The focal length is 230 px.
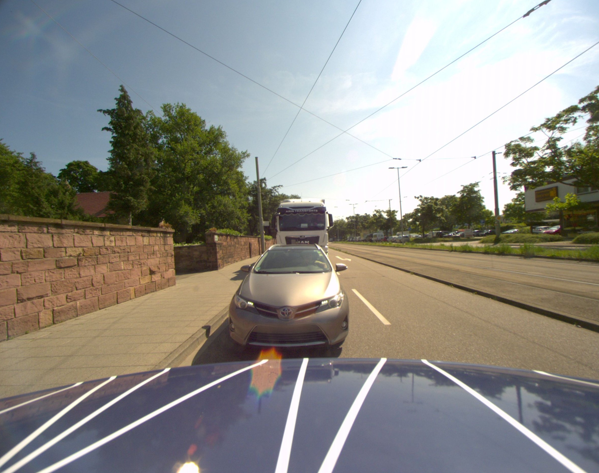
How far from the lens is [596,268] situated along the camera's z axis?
8059 millimetres

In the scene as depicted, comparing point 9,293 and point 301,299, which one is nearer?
point 301,299

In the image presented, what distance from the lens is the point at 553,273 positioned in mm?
7893

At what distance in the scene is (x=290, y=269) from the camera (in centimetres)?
577

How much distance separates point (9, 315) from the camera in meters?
3.72

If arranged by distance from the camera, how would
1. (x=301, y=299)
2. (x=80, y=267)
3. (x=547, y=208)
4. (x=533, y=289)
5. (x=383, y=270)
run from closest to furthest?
1. (x=301, y=299)
2. (x=80, y=267)
3. (x=533, y=289)
4. (x=383, y=270)
5. (x=547, y=208)

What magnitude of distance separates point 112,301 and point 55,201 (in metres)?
22.5

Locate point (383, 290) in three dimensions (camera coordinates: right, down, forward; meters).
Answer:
(2.72, 1.72, 7.25)

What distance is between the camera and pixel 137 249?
6.53 meters

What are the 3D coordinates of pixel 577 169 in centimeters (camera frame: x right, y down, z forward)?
(2204, -528, 1771)

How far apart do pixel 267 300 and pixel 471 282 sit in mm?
7554

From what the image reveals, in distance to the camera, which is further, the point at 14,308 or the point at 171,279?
the point at 171,279

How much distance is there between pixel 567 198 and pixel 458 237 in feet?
67.6

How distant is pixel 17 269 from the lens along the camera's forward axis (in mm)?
3871

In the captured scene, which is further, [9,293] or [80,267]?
[80,267]

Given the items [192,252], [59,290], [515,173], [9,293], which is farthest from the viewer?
[515,173]

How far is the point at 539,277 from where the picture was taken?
7.35 m

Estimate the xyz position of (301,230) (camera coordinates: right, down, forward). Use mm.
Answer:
(92, -254, 10602)

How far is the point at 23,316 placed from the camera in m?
3.90

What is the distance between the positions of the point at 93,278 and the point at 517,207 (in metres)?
66.9

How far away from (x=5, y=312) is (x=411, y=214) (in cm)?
5034

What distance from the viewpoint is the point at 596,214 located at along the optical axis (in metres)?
23.3

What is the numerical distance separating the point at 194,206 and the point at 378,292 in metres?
27.6
